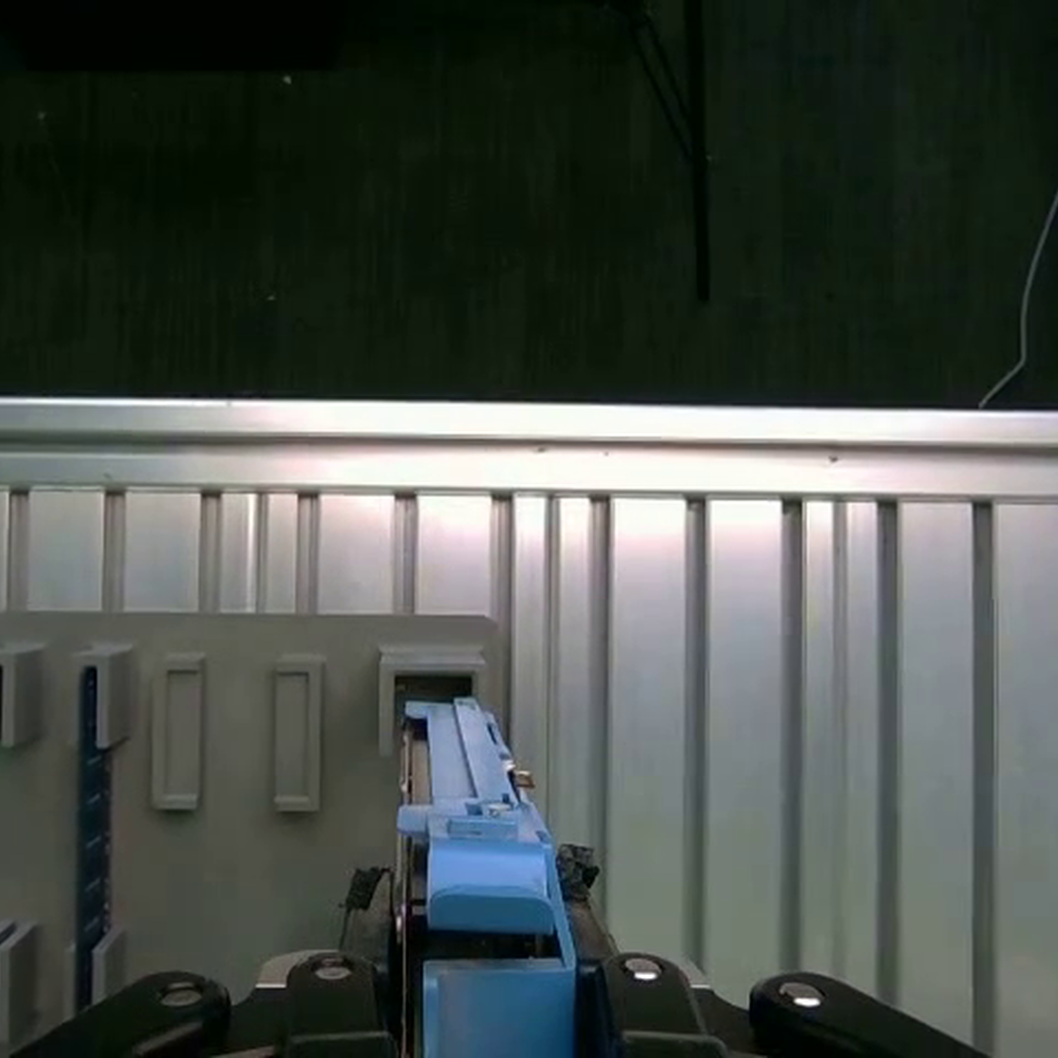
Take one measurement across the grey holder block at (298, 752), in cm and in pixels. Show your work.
True span ≈ 5.9 cm
Endpoints: (298, 655), (298, 810)
Span in pixels = 810 − 655 = 155 px
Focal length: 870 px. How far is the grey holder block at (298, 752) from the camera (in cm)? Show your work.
Distance = focal length × true span ÷ span in pixels = 870 × 5.9 ÷ 155 = 33.1 cm
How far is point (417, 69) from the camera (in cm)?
116.6
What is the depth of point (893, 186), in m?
1.177
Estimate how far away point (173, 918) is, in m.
0.344
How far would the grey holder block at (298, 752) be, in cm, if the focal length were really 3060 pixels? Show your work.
Distance = focal length × true span ÷ span in pixels = 3060 × 5.9 ÷ 155 = 116.5 cm
